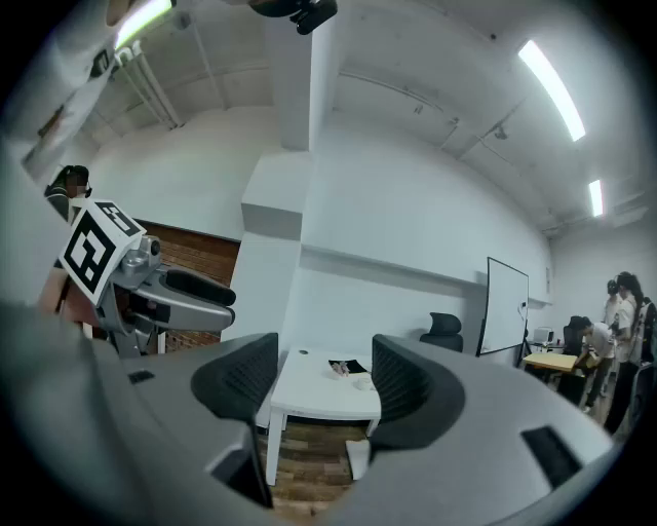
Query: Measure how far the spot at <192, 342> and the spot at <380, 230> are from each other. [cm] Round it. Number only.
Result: 176
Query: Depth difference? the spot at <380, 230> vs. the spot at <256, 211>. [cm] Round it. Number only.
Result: 23
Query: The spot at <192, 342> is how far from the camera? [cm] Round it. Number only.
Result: 94
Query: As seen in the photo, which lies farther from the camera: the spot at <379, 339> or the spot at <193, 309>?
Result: spot at <193, 309>
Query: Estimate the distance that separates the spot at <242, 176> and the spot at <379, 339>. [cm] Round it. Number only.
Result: 143
